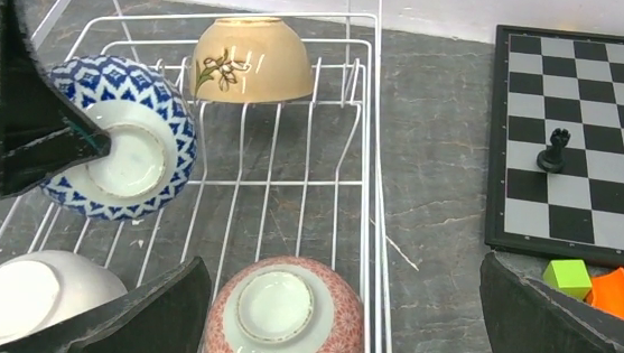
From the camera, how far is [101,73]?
310mm

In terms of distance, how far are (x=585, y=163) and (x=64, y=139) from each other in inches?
16.00

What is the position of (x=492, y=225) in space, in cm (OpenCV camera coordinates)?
(14.9, 4.1, 38.7)

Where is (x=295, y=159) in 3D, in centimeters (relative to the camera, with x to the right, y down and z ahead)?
(-1.5, -1.6, 48.2)

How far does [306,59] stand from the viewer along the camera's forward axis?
0.448 metres

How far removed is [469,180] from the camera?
446 mm

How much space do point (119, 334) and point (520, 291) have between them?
0.288ft

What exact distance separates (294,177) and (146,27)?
13.42 inches

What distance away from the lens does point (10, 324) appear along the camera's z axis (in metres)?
0.303

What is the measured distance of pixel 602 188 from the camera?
15.73 inches

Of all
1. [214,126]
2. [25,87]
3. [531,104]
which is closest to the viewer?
[25,87]

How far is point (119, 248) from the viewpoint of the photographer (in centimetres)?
43.0

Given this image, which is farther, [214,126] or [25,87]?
[214,126]

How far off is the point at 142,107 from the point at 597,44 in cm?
49.2

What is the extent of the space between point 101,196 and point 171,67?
30.4 centimetres

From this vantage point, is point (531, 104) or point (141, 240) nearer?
point (141, 240)

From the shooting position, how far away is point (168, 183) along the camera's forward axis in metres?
0.335

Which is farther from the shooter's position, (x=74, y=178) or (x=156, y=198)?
(x=156, y=198)

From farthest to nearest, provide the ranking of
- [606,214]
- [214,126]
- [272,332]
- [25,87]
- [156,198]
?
[214,126]
[606,214]
[156,198]
[272,332]
[25,87]

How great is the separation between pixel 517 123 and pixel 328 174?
0.189 metres

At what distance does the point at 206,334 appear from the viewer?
0.307 m

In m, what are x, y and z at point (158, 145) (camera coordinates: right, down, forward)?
(-0.096, -0.019, 0.315)

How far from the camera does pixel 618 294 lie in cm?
33.8
